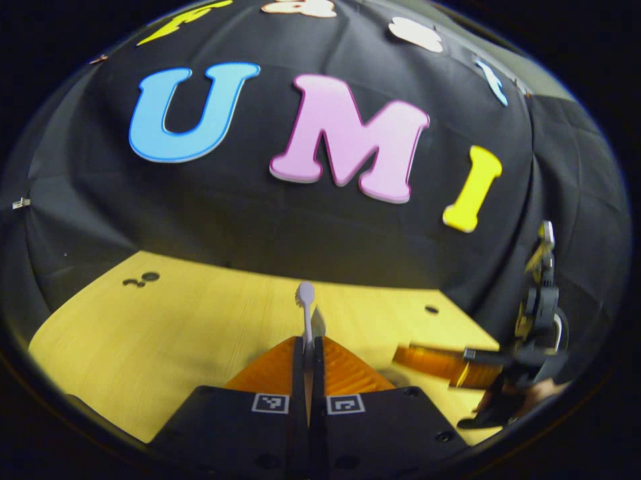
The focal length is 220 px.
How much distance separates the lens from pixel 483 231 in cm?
60.9

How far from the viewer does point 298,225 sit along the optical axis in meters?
0.506

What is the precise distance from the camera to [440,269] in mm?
637

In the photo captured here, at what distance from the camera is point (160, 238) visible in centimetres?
45.6

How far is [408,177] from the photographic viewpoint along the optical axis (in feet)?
1.591

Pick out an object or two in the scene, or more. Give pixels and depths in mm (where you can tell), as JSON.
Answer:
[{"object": "white toothbrush", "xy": [306, 297]}, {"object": "wooden desk", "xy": [185, 333], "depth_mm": 302}]

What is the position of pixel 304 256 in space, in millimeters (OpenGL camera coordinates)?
(-41, -48, -551)

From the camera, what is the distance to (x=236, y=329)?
0.357m

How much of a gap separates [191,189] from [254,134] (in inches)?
7.74

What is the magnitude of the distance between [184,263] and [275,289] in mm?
286

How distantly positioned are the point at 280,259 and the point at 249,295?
0.135 meters

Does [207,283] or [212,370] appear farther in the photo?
[207,283]

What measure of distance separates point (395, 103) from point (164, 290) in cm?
75.1

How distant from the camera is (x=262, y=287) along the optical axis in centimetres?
51.7

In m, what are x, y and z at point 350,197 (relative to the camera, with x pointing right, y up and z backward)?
(0.070, 0.113, -0.491)

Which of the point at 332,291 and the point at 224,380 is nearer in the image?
the point at 224,380

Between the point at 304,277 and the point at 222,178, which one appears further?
the point at 304,277

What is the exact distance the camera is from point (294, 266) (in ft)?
1.842
